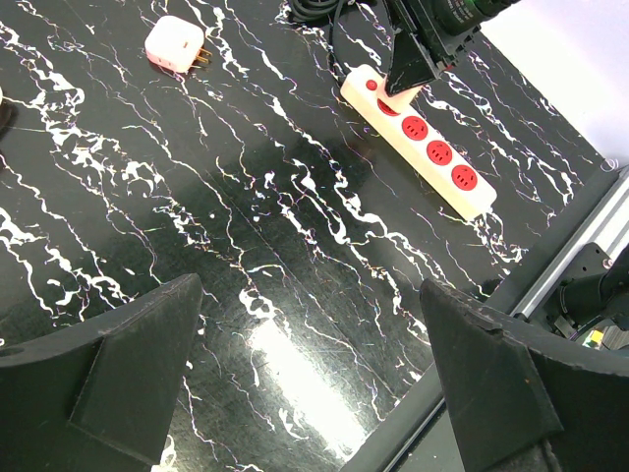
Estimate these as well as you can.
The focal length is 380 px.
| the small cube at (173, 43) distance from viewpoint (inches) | 18.1 |
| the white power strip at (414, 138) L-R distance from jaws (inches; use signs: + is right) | 4.9 |
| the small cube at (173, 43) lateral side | left |
